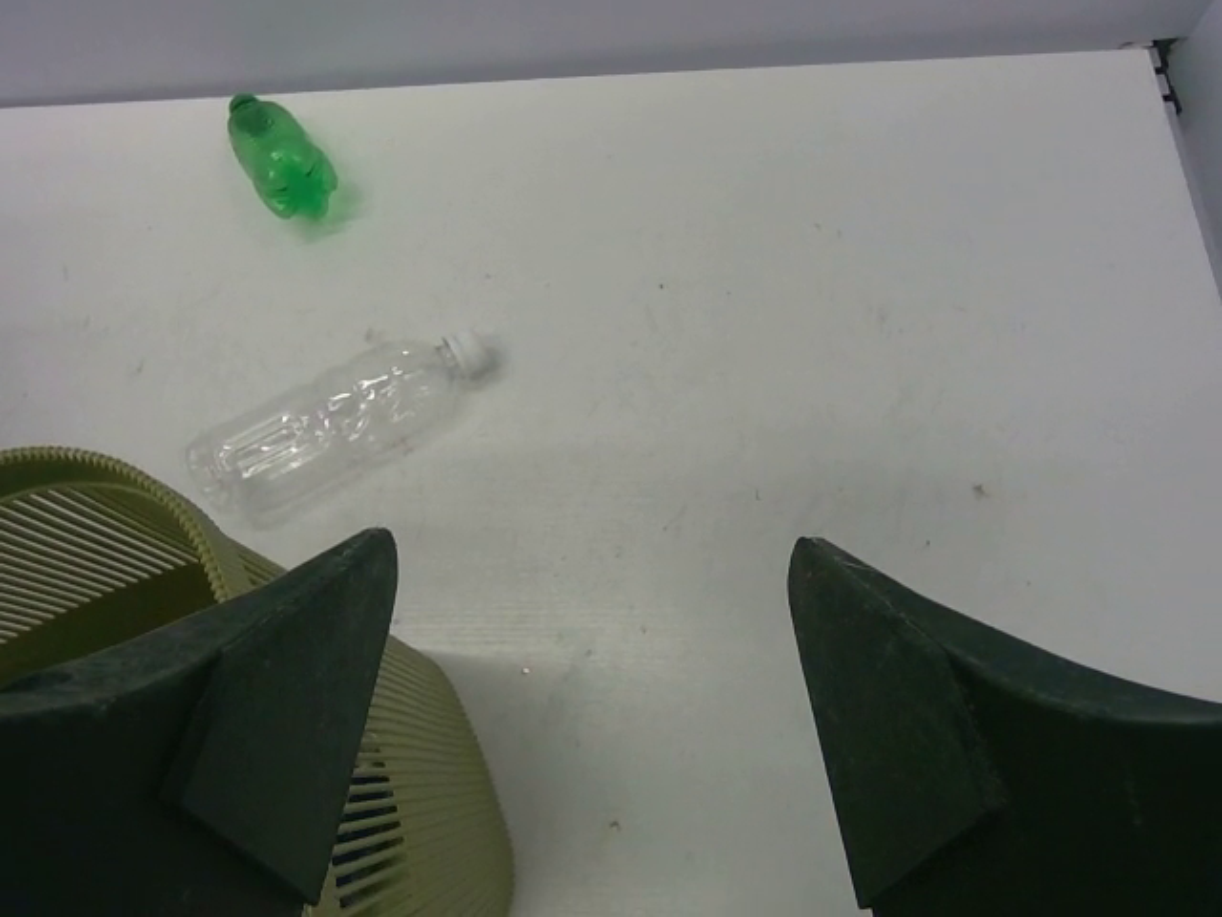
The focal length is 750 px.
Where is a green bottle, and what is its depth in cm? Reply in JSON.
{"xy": [283, 159], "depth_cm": 56.4}
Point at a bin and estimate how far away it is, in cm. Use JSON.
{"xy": [411, 803], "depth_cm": 28.8}
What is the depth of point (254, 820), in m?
0.088
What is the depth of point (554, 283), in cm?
57.9
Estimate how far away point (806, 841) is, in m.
0.427
